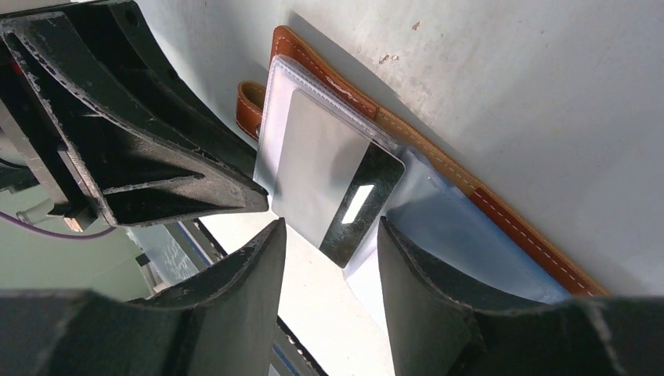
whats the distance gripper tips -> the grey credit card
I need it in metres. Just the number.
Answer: 0.023
